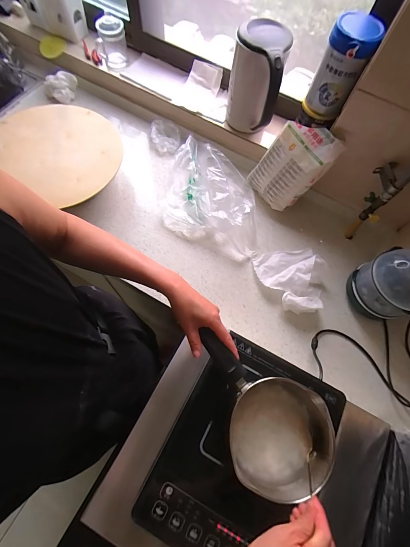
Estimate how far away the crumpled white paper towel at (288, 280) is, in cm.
73.7
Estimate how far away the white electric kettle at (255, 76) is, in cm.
73.9
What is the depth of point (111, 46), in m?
0.821
